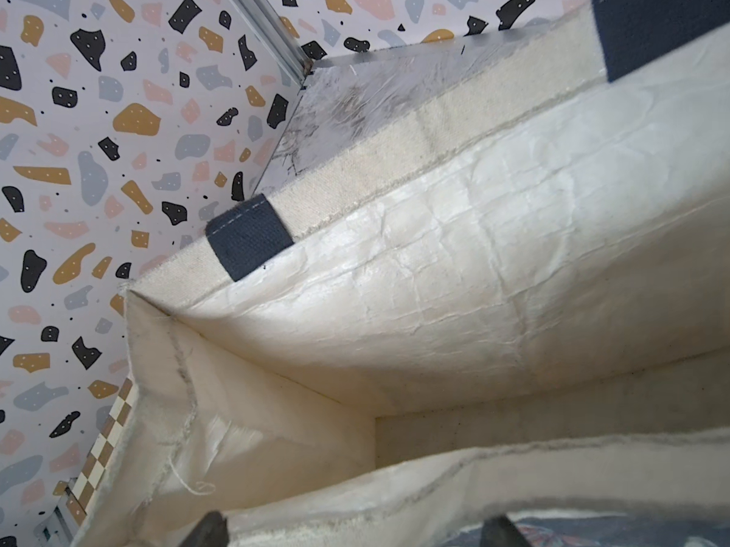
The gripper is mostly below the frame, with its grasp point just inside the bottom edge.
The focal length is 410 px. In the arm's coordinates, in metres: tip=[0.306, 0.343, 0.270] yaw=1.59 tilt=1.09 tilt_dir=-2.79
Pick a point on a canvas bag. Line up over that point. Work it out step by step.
Canvas bag: pixel (618, 211)
Where the gripper would land: (417, 537)
Error right in the image ≈ 0.082 m
Error up in the image ≈ 0.117 m
Image right, in the arm's axes = (cos(yaw), sin(yaw)) = (cos(1.59), sin(1.59)) = (-0.019, 1.000)
Image up, in the arm's axes = (-sin(yaw), cos(yaw)) = (-1.000, -0.019)
Move = error right · image right + error up · image up = 0.082 · (-0.019, 1.000) + 0.117 · (-1.000, -0.019) = (-0.119, 0.080) m
New position = tip + move = (0.306, 0.343) + (-0.119, 0.080) = (0.187, 0.423) m
Length of the move = √((-0.119)² + 0.080²) = 0.143 m
Lined up before the move (within 0.02 m)? 0.143 ≥ 0.02, so no
